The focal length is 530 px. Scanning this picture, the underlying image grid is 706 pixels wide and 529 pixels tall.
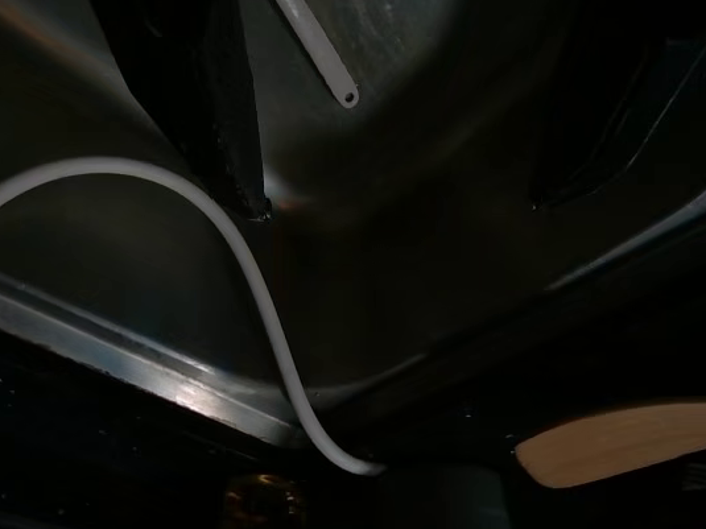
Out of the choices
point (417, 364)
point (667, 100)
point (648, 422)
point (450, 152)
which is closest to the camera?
point (667, 100)

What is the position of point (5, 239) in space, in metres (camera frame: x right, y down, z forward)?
(-0.190, -0.014, 0.282)

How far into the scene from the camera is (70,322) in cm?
29.0

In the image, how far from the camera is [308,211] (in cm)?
46.9

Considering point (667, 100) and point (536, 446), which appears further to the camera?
point (536, 446)

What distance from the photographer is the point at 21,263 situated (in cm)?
28.3

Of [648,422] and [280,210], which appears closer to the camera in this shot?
[648,422]

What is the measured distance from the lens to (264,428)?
363mm

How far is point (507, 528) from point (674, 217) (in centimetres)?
22.8

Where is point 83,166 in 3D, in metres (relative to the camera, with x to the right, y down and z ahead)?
(-0.161, -0.058, 0.311)

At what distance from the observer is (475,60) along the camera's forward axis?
1.267 feet

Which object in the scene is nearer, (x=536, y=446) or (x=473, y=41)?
(x=536, y=446)

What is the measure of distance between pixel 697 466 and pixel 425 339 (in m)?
0.173

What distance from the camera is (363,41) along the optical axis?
379 millimetres

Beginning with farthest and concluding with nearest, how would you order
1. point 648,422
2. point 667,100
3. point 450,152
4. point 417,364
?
point 450,152 → point 417,364 → point 648,422 → point 667,100

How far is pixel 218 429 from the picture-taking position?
0.354 m

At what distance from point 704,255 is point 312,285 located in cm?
26.6

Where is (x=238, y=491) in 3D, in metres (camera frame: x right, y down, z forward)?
(-0.087, 0.171, 0.388)

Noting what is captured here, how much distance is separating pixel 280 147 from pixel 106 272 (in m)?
0.182

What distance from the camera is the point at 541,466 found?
0.903ft

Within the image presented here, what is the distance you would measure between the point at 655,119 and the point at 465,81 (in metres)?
0.344

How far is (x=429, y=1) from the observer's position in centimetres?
36.4

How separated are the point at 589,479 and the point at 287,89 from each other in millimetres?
337
